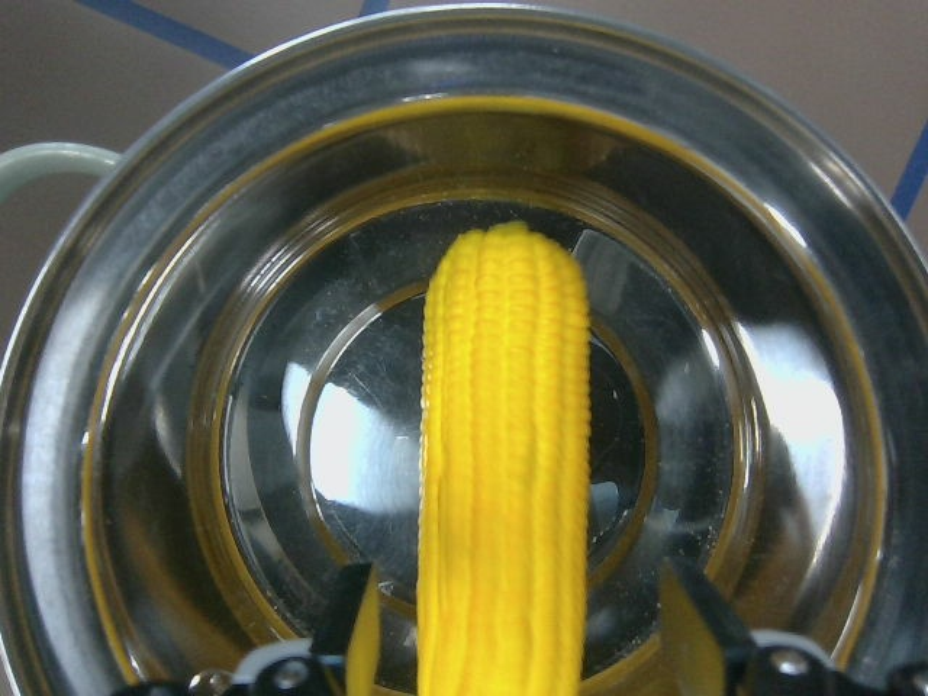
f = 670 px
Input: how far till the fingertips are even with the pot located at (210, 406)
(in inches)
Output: 2.6 in
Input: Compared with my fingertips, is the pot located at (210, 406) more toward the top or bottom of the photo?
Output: top
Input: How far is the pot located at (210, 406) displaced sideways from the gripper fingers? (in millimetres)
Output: 97 mm left
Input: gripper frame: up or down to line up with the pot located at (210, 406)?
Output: up
